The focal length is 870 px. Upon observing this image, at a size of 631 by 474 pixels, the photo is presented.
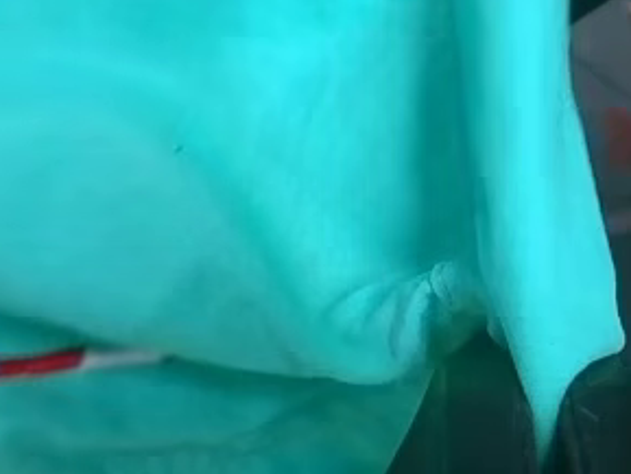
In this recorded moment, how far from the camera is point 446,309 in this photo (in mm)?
92

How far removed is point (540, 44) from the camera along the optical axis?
9.0 centimetres

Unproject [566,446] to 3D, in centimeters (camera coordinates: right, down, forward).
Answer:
(2.1, 1.8, 7.0)

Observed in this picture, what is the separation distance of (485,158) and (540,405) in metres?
0.026

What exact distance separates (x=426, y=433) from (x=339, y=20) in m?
0.059

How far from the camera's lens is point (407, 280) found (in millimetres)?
99

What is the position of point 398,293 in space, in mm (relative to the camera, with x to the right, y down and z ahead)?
(9, 6, 97)

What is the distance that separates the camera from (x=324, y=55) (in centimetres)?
11.0

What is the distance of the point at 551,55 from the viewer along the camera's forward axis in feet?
0.297

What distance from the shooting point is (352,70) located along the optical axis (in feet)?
0.357

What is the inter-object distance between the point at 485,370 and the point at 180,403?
56 mm

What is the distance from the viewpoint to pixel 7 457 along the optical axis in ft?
0.421

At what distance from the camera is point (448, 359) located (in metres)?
0.080

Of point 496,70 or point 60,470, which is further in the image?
point 60,470

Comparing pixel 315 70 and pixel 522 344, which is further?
pixel 315 70

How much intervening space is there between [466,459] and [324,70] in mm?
57

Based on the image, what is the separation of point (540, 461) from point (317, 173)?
0.152 feet

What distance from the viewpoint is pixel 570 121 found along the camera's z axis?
8.9cm

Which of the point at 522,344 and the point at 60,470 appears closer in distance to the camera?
the point at 522,344

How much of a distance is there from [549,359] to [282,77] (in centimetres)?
5.3

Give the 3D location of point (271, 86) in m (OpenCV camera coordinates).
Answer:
(-0.005, -0.019, 0.111)
